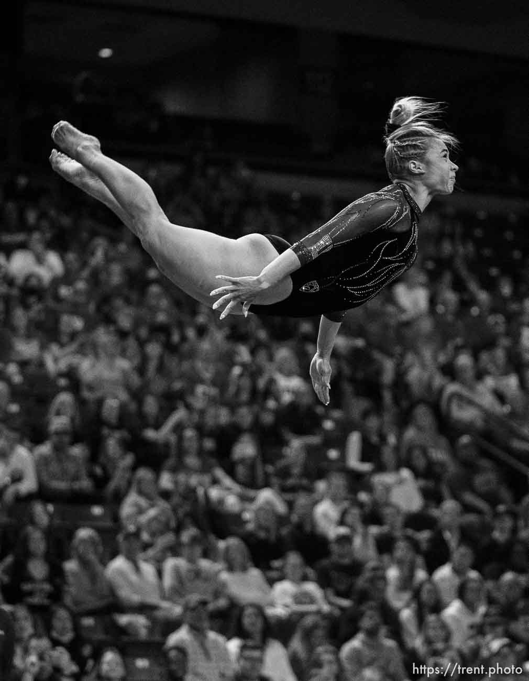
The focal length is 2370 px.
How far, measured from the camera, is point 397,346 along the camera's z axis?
2212cm

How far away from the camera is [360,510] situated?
17125 millimetres

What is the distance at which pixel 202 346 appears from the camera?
19703 mm

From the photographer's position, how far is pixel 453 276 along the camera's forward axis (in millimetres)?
27281

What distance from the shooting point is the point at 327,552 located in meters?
16.6

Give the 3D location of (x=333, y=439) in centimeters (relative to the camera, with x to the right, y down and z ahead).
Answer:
(57, 81, 1942)

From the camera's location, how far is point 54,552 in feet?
48.5

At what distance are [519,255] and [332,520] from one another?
1302 cm

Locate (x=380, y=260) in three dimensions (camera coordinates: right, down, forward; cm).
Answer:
(41, -28, 838)

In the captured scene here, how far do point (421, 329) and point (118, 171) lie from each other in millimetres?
14264

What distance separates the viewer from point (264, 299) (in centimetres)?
814

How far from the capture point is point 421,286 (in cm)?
2441

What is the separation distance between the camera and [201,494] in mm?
16453

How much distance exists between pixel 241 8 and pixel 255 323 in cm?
523

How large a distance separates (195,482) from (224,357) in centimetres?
302

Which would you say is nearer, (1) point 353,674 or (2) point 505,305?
(1) point 353,674

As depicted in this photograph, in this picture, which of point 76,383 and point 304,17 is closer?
point 76,383

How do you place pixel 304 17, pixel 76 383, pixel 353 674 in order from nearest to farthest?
pixel 353 674 → pixel 76 383 → pixel 304 17

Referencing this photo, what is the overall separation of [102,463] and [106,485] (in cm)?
16

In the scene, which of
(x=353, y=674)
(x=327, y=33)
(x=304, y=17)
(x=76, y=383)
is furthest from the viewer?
(x=327, y=33)

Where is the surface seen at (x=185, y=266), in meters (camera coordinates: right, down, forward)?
(-0.28, -0.26, 8.39)

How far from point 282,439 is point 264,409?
0.95ft
